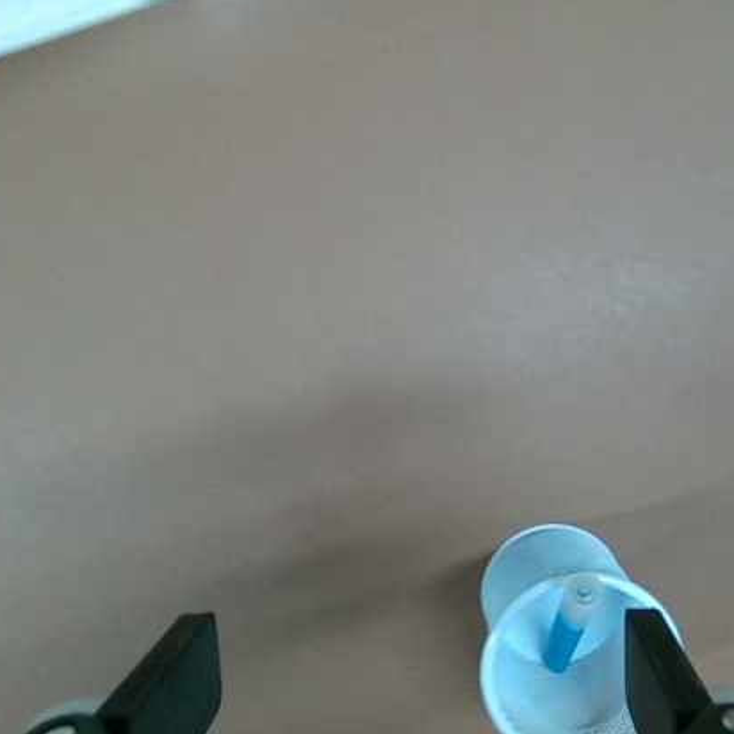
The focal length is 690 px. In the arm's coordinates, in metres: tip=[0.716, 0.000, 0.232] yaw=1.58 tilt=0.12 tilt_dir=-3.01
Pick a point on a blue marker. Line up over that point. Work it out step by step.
Blue marker: pixel (579, 603)
Where the gripper would land: (451, 475)
Gap right in the image ~ 0.059 m
Gap up in the image ~ -0.043 m
Image right, in the arm's axes = (cos(yaw), sin(yaw)) = (cos(1.58), sin(1.58)) = (-0.009, 1.000)
Image up, in the arm's axes = (-sin(yaw), cos(yaw)) = (-1.000, -0.009)
Move = gap right * image right + gap up * image up = 0.059 * (-0.009, 1.000) + (-0.043) * (-1.000, -0.009) = (0.042, 0.059) m
New position = tip + move = (0.716, 0.000) + (0.042, 0.059) = (0.758, 0.059) m
Distance to move = sqrt(0.042**2 + 0.059**2) = 0.072 m
Lined up before moving (within 0.02 m)? 0.072 >= 0.02, so no
